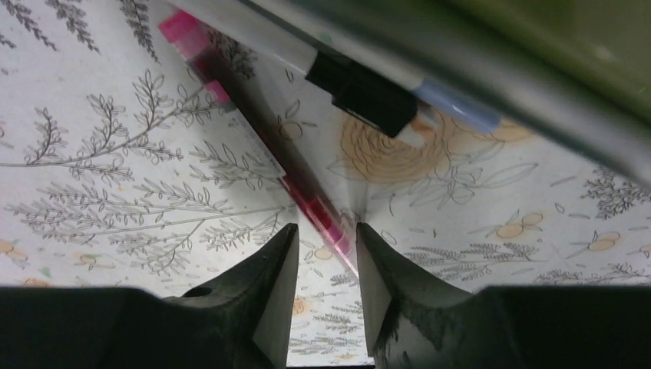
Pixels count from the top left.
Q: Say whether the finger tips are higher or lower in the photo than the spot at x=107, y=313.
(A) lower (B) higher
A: B
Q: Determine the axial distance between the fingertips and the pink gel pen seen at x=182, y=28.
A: 1.0 cm
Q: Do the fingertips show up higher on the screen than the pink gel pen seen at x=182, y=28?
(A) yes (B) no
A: B
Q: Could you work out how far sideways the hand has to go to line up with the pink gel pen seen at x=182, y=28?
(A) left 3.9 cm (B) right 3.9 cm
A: A
